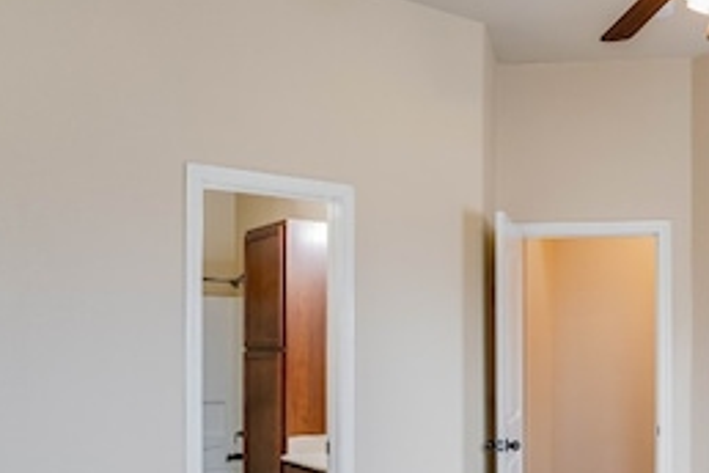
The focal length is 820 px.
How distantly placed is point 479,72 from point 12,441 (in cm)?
258

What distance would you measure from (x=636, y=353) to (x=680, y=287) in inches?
70.6

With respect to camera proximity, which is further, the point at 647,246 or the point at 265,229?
the point at 647,246

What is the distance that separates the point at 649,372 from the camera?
229 inches

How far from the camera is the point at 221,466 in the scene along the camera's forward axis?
233 inches

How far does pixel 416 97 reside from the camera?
3919 mm

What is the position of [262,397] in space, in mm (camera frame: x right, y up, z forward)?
(-514, -948, 4836)

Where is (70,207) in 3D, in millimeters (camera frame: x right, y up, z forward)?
(-971, 78, 3138)

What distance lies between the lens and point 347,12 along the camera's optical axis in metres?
3.80

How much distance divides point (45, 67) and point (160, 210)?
1.96ft

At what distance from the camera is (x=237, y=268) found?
627 centimetres

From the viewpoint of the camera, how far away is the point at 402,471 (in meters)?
3.67

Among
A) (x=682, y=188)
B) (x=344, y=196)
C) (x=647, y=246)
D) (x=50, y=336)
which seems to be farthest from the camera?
(x=647, y=246)

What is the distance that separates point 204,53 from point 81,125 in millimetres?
564

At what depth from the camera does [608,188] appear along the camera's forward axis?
4.45 metres

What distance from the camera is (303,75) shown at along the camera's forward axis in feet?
12.0

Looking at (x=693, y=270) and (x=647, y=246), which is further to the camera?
(x=647, y=246)

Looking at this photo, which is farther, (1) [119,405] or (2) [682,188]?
(2) [682,188]

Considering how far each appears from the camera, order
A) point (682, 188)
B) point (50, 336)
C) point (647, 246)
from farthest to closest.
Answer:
point (647, 246), point (682, 188), point (50, 336)

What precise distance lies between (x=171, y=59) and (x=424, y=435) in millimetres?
1895

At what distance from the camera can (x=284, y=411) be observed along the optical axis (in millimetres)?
4556

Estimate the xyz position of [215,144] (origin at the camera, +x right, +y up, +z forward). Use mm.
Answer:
(-515, 338, 3426)

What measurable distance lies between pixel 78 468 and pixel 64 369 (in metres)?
0.35
